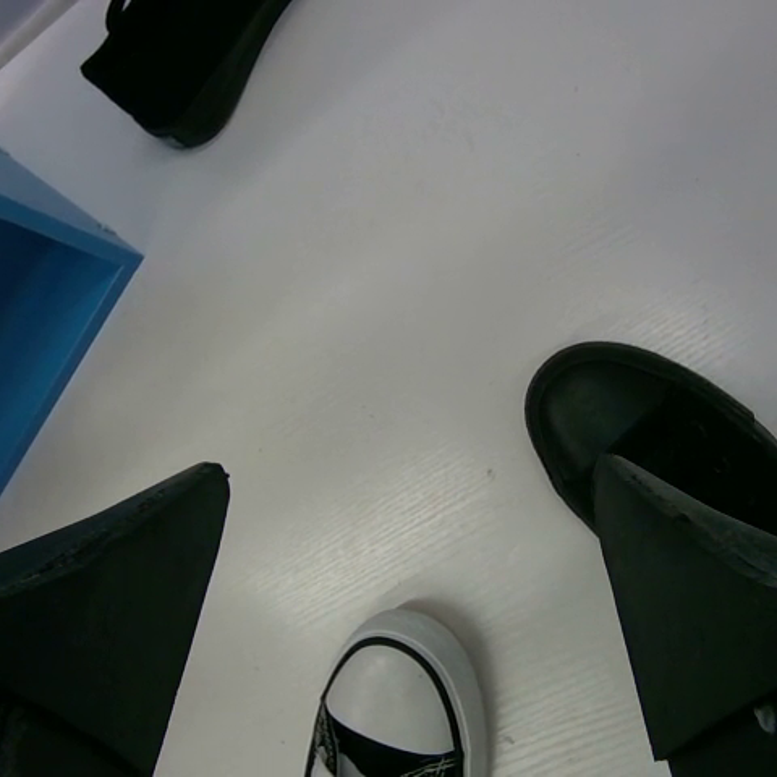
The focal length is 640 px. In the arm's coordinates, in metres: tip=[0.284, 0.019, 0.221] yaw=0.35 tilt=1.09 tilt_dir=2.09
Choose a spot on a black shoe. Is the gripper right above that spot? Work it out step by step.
Black shoe: at (174, 63)
Spot straight below the gripper: (540, 494)
Gap right in the picture ≈ -0.199 m
Gap up in the picture ≈ 0.258 m
Picture right, in the arm's axes = (cos(yaw), sin(yaw)) = (cos(0.35), sin(0.35)) = (0.939, 0.343)
Picture up, in the arm's axes = (-sin(yaw), cos(yaw)) = (-0.343, 0.939)
Move = gap right · picture right + gap up · picture up = -0.199 · (0.939, 0.343) + 0.258 · (-0.343, 0.939) = (-0.275, 0.174) m
Target = tip + move = (0.284, 0.019) + (-0.275, 0.174) = (0.009, 0.193) m
Length of the move = √((-0.275)² + 0.174²) = 0.325 m
Lined up (within 0.02 m)? 0.325 ≥ 0.02, so no
